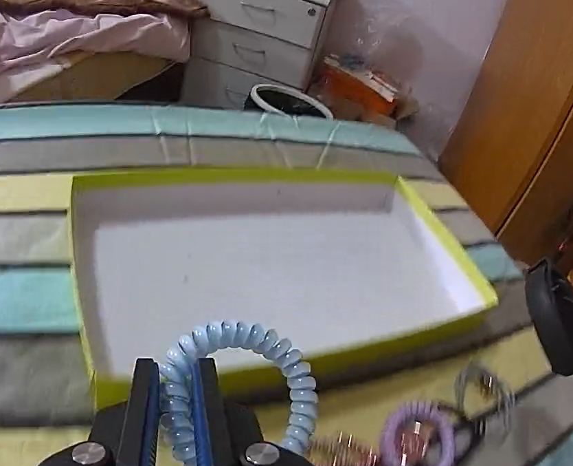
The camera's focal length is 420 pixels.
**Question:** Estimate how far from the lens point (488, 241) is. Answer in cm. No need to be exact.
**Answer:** 42 centimetres

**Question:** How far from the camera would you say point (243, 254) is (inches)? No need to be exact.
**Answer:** 11 inches

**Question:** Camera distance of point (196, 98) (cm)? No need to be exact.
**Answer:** 134 centimetres

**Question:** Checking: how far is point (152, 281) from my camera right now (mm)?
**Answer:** 238 millimetres

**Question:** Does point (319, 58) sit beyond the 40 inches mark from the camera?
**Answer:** Yes

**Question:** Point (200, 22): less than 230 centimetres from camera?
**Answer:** Yes

